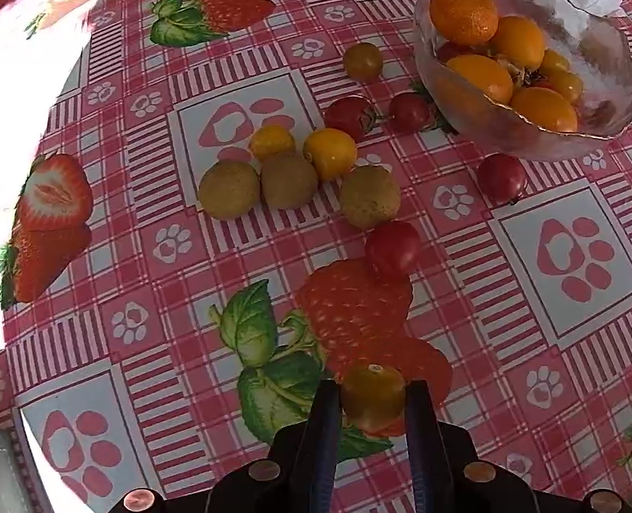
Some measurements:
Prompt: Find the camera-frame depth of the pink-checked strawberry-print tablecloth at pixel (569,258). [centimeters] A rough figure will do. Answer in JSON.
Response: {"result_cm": 17}

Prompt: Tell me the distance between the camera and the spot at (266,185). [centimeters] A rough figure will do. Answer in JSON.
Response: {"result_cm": 17}

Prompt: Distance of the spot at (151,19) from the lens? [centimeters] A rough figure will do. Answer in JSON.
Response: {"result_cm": 25}

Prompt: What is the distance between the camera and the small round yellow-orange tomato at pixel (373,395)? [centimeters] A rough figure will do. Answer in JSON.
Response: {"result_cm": 11}

